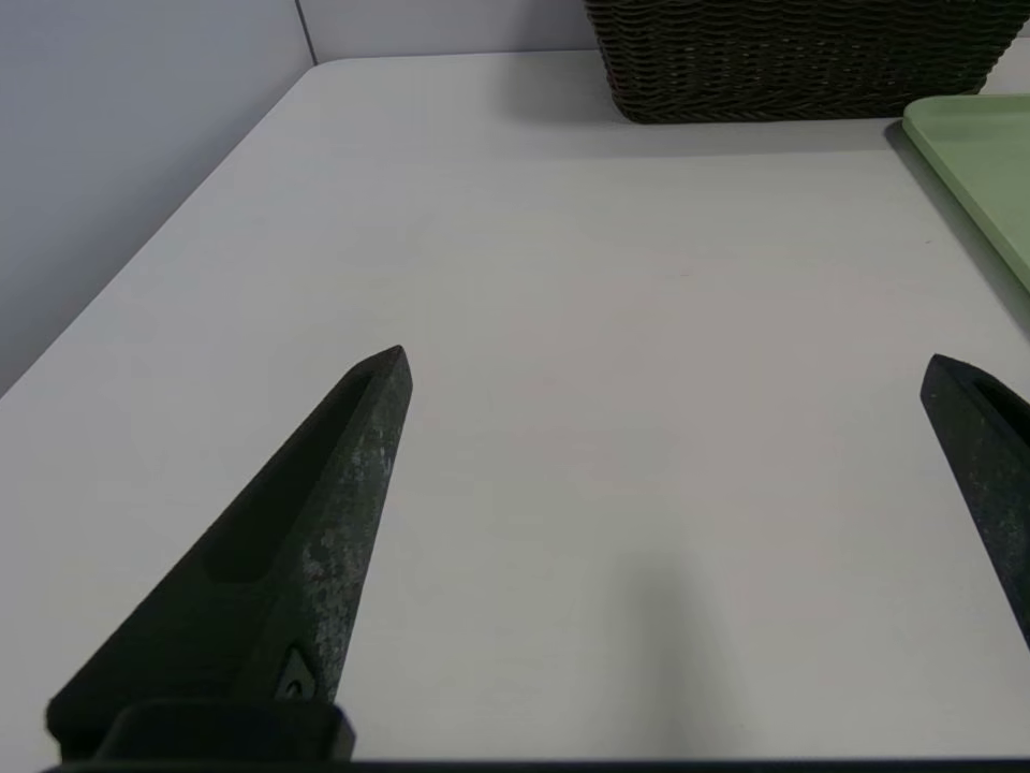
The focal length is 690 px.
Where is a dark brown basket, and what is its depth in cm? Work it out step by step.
Position in the image: (714, 60)
Endpoints: (604, 61), (996, 61)
Size in the image = 996 - 604 = 392 px
Real size: about 23.6 cm
Distance = focal length * real size / size in the image = 690 * 23.6 / 392 = 41.5 cm
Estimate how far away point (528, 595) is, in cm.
19.8
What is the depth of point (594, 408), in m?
0.26
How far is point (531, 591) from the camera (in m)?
0.20
